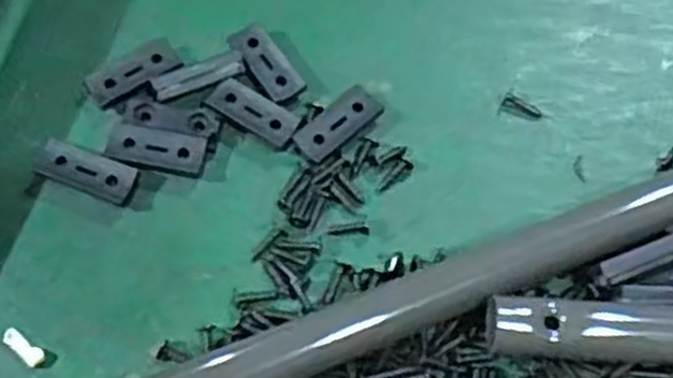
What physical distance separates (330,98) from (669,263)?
0.14 meters

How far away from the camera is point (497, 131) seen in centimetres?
33.1

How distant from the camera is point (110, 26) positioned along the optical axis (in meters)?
0.34

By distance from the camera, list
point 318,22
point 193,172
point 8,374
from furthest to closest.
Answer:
point 318,22, point 193,172, point 8,374

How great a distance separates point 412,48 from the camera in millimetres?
345

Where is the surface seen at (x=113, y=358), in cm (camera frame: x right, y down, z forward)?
(-7.5, 5.7, 29.0)

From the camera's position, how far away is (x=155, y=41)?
33.4 cm

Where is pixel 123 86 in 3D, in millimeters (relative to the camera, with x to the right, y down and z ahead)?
(-79, -38, 324)

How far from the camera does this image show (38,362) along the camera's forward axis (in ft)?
0.94

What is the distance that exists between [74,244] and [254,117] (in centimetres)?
7.9

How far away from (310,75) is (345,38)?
0.02 m

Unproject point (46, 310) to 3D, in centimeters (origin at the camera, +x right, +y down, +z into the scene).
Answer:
(-9.9, 4.2, 29.5)

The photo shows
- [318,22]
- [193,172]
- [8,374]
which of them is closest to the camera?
[8,374]

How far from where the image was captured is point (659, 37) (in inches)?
13.89

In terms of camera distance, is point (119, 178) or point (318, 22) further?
point (318, 22)

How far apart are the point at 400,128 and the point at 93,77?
0.379ft

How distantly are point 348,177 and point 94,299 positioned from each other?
0.10 m

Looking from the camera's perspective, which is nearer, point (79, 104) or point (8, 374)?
point (8, 374)

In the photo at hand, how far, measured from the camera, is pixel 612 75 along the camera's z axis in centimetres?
34.5

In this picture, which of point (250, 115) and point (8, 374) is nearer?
point (8, 374)

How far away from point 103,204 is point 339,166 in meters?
0.09

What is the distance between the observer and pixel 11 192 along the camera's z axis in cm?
31.2

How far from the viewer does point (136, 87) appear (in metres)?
0.32
